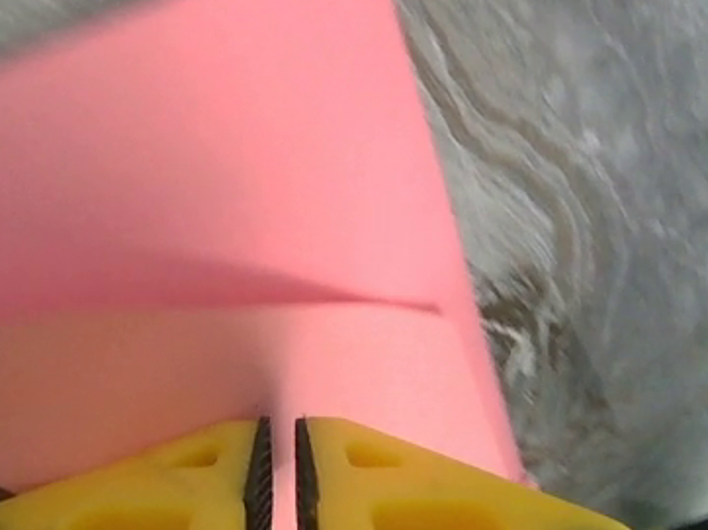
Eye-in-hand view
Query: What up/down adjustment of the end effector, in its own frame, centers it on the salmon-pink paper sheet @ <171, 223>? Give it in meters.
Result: up 0.029
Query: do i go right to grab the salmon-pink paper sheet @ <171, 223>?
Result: No.
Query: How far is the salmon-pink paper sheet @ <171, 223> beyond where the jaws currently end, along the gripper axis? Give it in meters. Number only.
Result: 0.006
